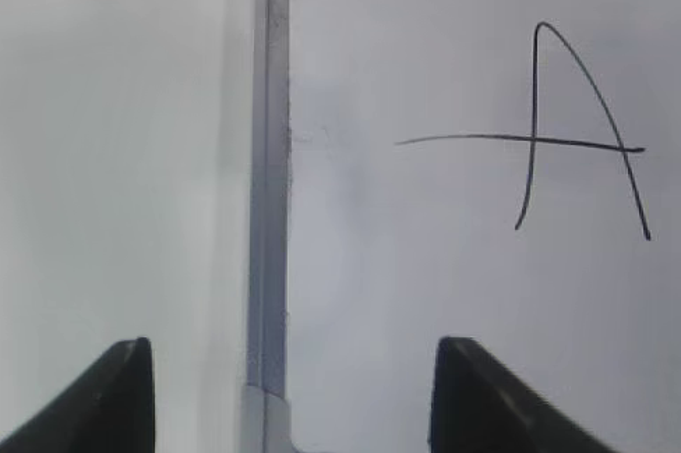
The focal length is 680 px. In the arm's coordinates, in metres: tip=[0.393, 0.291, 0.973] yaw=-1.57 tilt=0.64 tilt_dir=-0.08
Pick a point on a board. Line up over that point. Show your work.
Board: at (392, 272)
Going straight down, the gripper lands at: (260, 391)
Gap right in the image ≈ 0.058 m
Gap up in the image ≈ 0.052 m
Image right, in the arm's axes = (cos(yaw), sin(yaw)) = (cos(-1.57), sin(-1.57)) = (0.001, -1.000)
Image up, in the arm's axes = (-sin(yaw), cos(yaw)) = (1.000, 0.001)
Move = gap right × image right + gap up × image up = 0.058 × (0.001, -1.000) + 0.052 × (1.000, 0.001) = (0.052, -0.058) m
New position = tip + move = (0.393, 0.291) + (0.052, -0.058) = (0.445, 0.233) m
Length of the move = √(0.052² + (-0.058)²) = 0.078 m
Lined up to begin with (within 0.02 m)? 0.078 ≥ 0.02, so no
